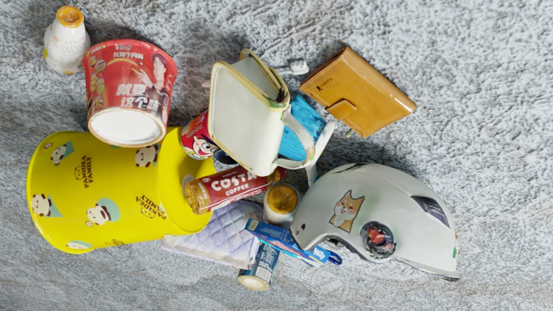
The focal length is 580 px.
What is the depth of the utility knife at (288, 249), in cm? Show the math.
Opposite edges: (255, 232), (325, 263)
Physical size across the view ≈ 15.9 cm
Size in pixels = sqrt((325 - 255)^2 + (263 - 232)^2) = 77 px
Depth = focal length * physical size / size in pixels = 580 * 15.9 / 77 = 119.8 cm
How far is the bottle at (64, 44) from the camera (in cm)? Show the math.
Opposite edges: (67, 5), (67, 74)
Physical size across the view ≈ 9.9 cm
Size in pixels = 74 - 5 = 69 px
Depth = focal length * physical size / size in pixels = 580 * 9.9 / 69 = 83.2 cm
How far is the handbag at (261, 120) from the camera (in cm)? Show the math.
Opposite edges: (242, 49), (300, 168)
Physical size across the view ≈ 18.3 cm
Size in pixels = sqrt((300 - 242)^2 + (168 - 49)^2) = 132 px
Depth = focal length * physical size / size in pixels = 580 * 18.3 / 132 = 80.4 cm
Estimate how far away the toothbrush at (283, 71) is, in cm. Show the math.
Opposite edges: (201, 83), (309, 68)
Physical size across the view ≈ 15.7 cm
Size in pixels = sqrt((309 - 201)^2 + (83 - 68)^2) = 109 px
Depth = focal length * physical size / size in pixels = 580 * 15.7 / 109 = 83.5 cm
